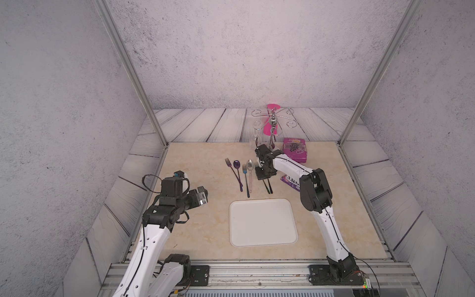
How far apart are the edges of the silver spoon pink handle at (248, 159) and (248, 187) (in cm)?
17.0
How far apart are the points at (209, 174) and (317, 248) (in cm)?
65.5
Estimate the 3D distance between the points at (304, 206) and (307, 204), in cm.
3.3
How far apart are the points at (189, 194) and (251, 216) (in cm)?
35.5
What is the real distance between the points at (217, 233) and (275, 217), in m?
0.28
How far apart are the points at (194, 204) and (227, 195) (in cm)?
32.3
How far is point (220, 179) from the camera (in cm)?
106.0
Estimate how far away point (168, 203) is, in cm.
56.8
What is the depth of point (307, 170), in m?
0.66
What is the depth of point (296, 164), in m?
0.71
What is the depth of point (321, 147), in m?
1.22
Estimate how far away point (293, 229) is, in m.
0.87
